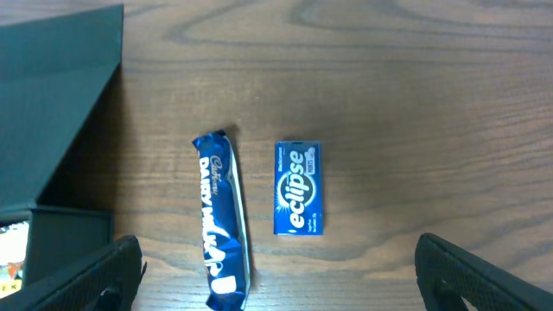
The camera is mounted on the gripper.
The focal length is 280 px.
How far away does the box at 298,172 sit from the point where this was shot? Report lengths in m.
about 0.231 m
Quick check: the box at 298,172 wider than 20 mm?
yes
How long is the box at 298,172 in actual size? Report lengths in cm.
about 7.6 cm
